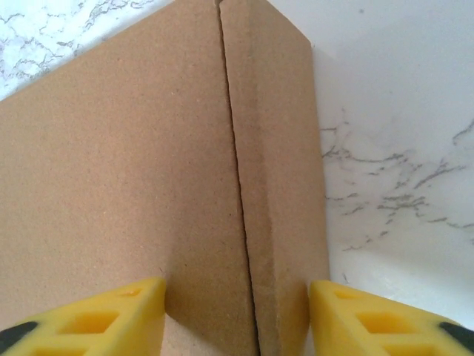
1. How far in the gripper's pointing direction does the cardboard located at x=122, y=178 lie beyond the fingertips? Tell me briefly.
Approximately 23 millimetres.
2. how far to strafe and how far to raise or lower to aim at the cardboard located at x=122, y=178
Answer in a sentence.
Jog 41 millimetres left and 30 millimetres up.
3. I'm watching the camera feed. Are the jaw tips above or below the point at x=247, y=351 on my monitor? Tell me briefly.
In the 2D image, the jaw tips are above the point at x=247, y=351.
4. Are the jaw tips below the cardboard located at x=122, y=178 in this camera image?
Yes.
